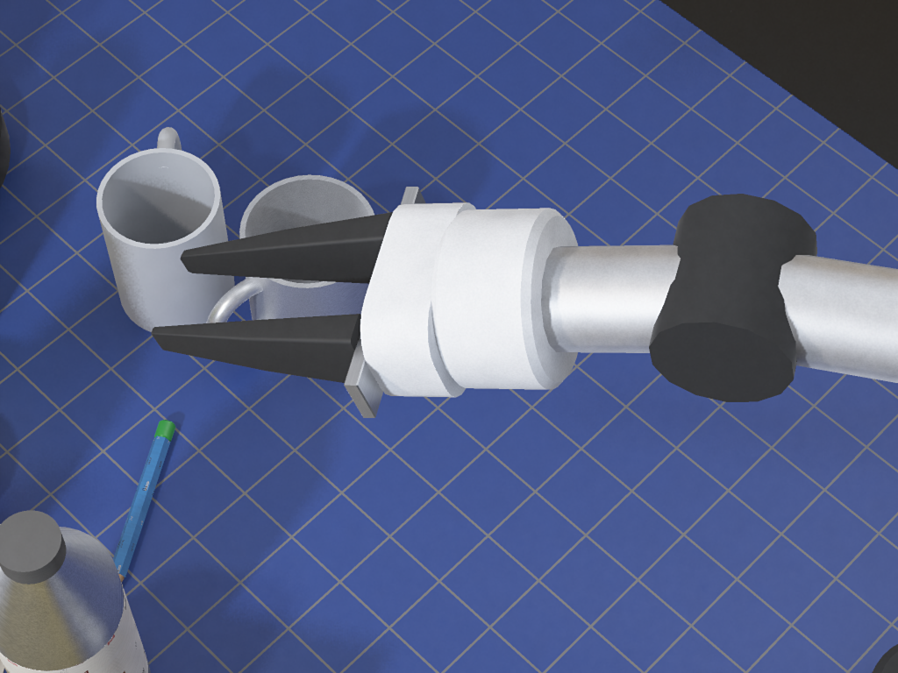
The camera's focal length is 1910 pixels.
Relative to the camera, the pencil near (143, 497) sits at a depth of 103.7 cm.
In the comparison between the bottle near (62, 602) and the mug near (162, 213), the closer to the camera is the bottle.
The range from the camera to point (607, 324) is 72.0 cm.
The nearer to the camera, of point (121, 672) and point (887, 88), is point (121, 672).
Comparing point (829, 514) and point (318, 53), the smaller distance from the camera belongs to point (829, 514).
